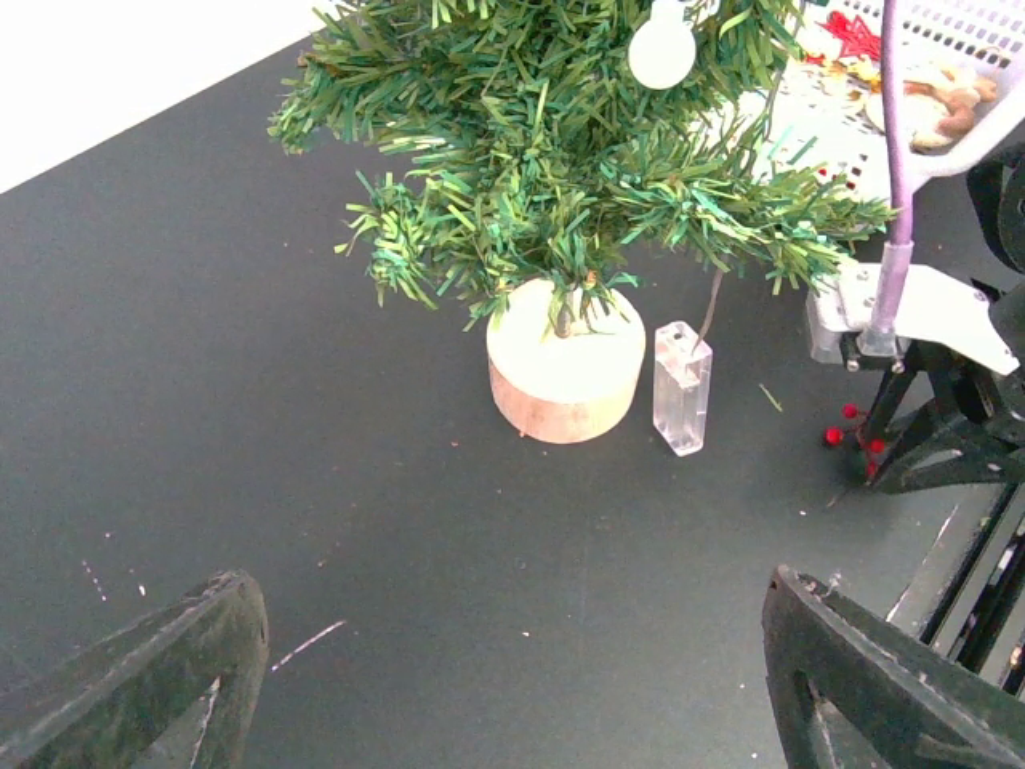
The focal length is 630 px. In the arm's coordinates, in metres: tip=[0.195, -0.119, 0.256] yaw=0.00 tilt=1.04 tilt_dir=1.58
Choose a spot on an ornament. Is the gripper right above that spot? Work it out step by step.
Ornament: at (663, 48)
Spot straight below the gripper: (526, 745)
Gap right in the image ≈ 0.033 m
Gap up in the image ≈ 0.121 m
Image right, in the arm's axes = (cos(yaw), sin(yaw)) = (cos(0.00), sin(0.00)) = (1.000, 0.000)
Image up, in the arm's axes = (-sin(yaw), cos(yaw)) = (0.000, 1.000)
Move = gap right * image right + gap up * image up = 0.033 * (1.000, 0.000) + 0.121 * (0.000, 1.000) = (0.033, 0.121) m
Goal = tip + move = (0.195, -0.119) + (0.033, 0.121) = (0.228, 0.002) m
Length of the move = sqrt(0.033^2 + 0.121^2) = 0.125 m
Lined up (within 0.02 m)? 0.125 >= 0.02, so no
